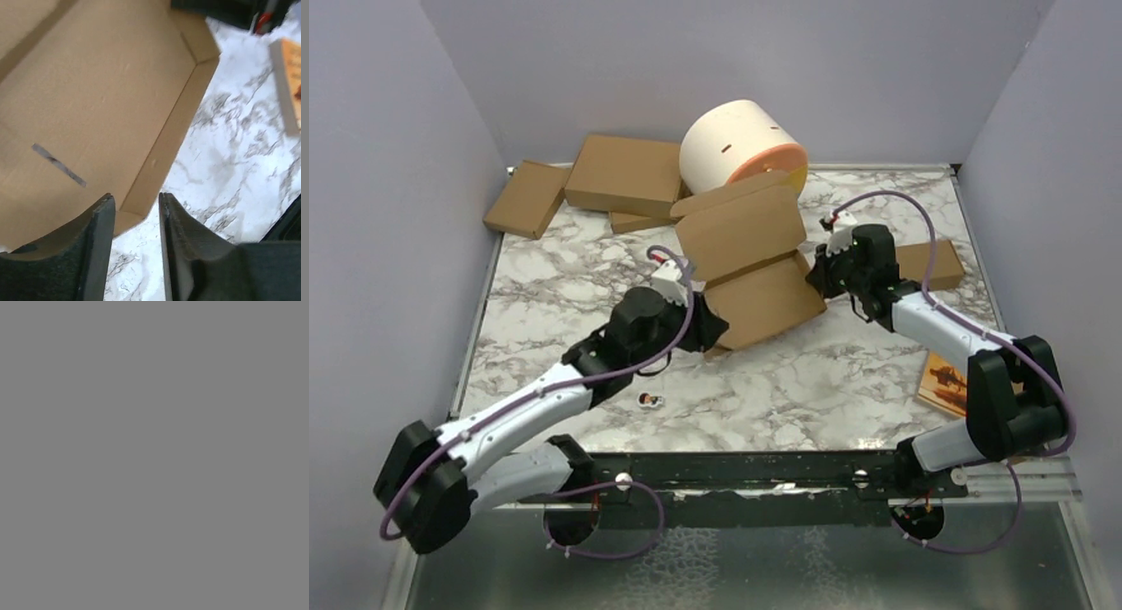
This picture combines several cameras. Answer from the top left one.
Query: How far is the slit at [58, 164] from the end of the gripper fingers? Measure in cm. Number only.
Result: 7.3
